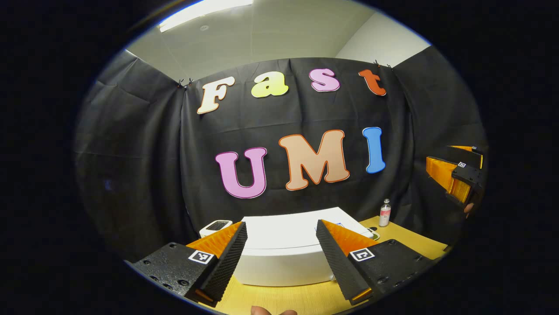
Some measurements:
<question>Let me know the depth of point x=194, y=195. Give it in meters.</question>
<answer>About 0.711 m</answer>
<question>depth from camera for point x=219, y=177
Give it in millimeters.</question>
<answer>About 720 mm</answer>
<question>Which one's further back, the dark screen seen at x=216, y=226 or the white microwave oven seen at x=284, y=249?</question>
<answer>The dark screen</answer>
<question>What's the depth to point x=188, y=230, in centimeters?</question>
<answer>About 66.3 cm</answer>
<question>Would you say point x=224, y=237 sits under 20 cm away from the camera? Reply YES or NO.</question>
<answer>YES</answer>
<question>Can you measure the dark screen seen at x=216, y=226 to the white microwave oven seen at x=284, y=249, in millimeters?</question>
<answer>About 440 mm</answer>
